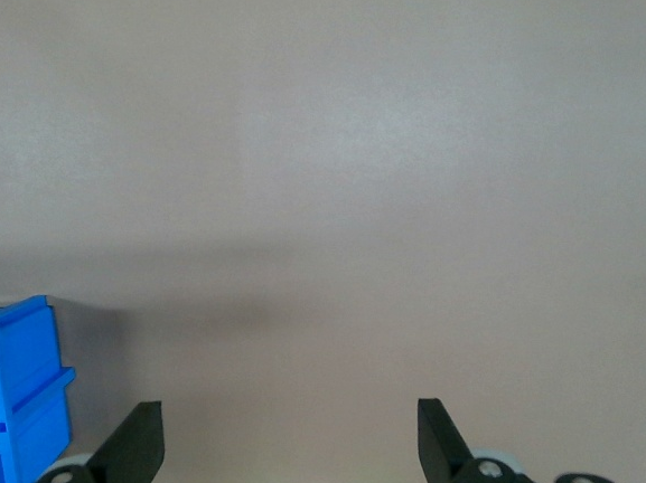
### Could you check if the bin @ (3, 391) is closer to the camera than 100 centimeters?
Yes

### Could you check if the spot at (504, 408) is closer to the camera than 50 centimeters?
No

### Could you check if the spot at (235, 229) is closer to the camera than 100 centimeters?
Yes

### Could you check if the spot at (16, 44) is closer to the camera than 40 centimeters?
No

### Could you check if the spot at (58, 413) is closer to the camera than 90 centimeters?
Yes

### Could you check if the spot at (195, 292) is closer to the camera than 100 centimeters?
Yes

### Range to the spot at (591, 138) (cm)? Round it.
62

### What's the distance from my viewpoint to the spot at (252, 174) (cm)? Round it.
62

